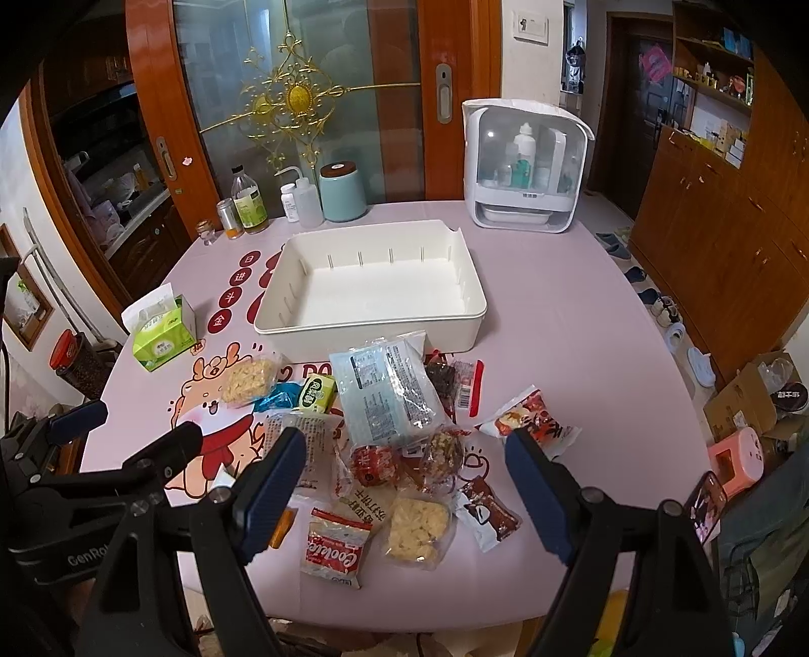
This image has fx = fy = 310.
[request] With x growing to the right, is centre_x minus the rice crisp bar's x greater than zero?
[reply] yes
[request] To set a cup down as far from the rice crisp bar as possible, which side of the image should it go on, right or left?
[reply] right
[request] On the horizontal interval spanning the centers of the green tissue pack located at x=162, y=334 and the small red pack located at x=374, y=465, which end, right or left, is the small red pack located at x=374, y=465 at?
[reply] right
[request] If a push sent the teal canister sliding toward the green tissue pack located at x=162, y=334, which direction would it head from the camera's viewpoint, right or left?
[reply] left
